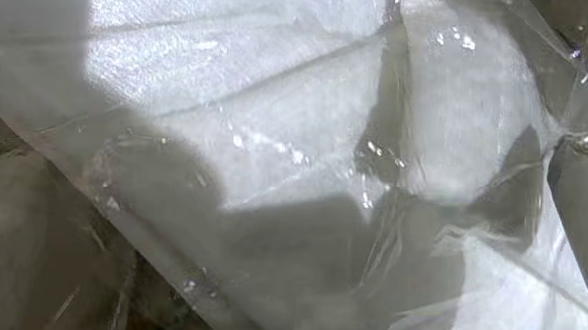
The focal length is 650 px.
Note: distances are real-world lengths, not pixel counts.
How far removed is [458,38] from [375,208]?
0.041 meters

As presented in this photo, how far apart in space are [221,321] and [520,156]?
0.078m

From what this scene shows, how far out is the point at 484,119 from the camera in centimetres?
15.0

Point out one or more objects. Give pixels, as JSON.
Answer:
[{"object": "slipper pack", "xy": [309, 85]}]

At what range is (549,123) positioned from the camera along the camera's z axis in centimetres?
15.8

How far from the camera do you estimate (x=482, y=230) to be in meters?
0.161

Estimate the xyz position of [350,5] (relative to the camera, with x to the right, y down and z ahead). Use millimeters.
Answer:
(11, -33, 137)

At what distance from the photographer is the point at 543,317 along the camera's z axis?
0.563 feet

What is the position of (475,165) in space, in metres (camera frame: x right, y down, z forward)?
(0.041, 0.000, 0.153)

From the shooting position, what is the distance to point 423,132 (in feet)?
0.487

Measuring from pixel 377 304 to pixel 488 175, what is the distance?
1.56 inches

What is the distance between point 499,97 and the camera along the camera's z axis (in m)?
0.150

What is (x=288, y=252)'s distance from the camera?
0.141 metres

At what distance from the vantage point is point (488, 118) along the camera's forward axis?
0.494 feet
